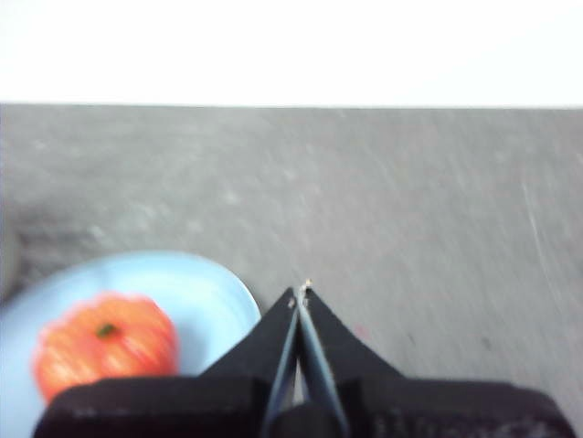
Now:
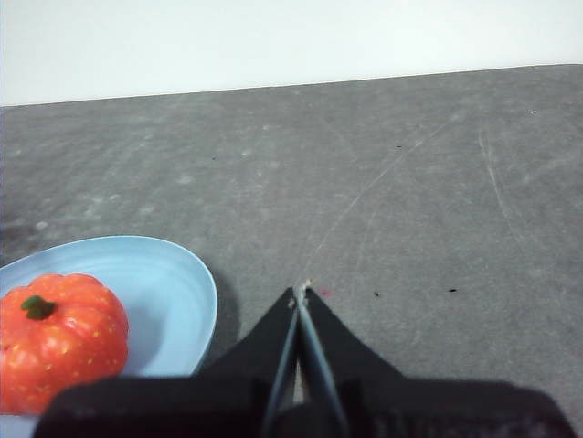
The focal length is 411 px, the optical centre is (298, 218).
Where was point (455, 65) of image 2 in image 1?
[503, 100]
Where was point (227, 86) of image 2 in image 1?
[274, 103]
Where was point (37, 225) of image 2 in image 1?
[93, 230]
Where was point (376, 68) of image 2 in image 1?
[422, 96]
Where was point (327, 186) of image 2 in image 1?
[367, 218]
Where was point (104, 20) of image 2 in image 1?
[165, 32]
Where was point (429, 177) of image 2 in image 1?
[470, 220]
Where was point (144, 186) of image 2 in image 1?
[193, 201]
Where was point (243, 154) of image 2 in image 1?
[287, 176]
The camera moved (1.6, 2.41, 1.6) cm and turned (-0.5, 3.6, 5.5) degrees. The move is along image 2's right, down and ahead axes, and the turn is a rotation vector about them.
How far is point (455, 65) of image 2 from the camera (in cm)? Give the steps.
Match in image 1: (503, 100)
Lens distortion: small
Without the rotation = (503, 100) rotated by (0.5, -3.6, -5.5) degrees = (460, 82)
Shift in y = 82 - 65 = 17 px
Pixels from centre = 82 - 218 = -136 px
Depth = (focal length * move down - pixels from centre * move ahead) / shift = (411 * 2.41 - (-136) * 1.6) / 17 = (990.51 - (-217.6)) / 17 = 1208.11 / 17 = 71.1 cm
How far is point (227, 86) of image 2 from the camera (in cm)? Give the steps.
Match in image 1: (274, 103)
Lens distortion: small
Without the rotation = (274, 103) rotated by (0.5, -3.6, -5.5) degrees = (237, 102)
Shift in y = 102 - 86 = 16 px
Pixels from centre = 102 - 218 = -116 px
Depth = (focal length * move down - pixels from centre * move ahead) / shift = (411 * 2.41 - (-116) * 1.6) / 16 = (990.51 - (-185.6)) / 16 = 1176.11 / 16 = 73.5 cm
